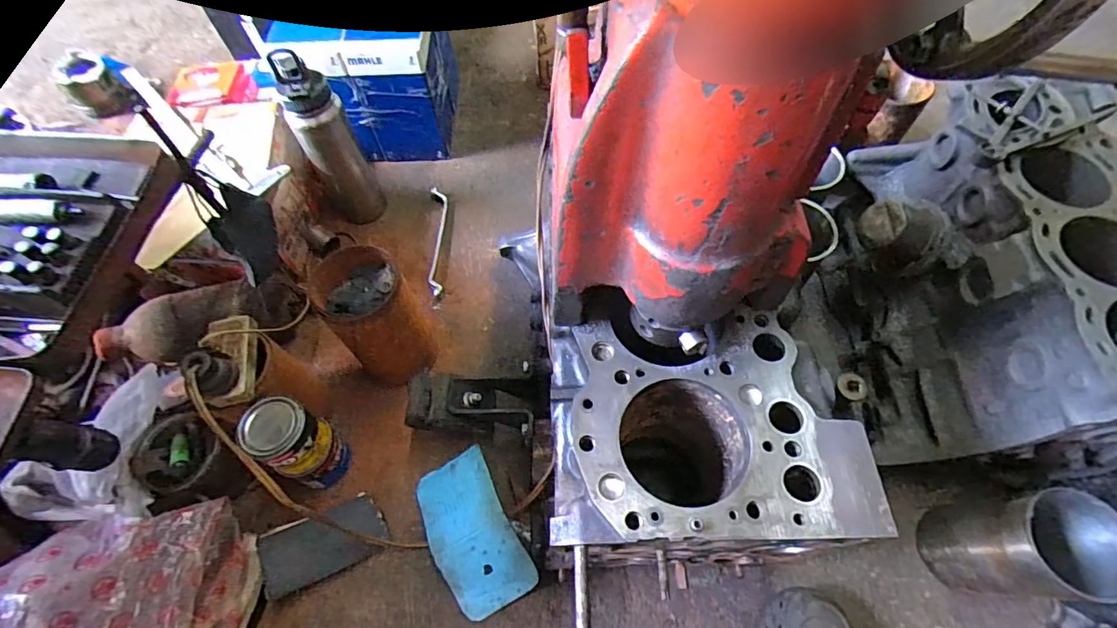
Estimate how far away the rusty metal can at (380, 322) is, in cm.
66.4
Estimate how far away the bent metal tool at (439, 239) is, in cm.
84.6
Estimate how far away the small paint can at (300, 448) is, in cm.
61.2
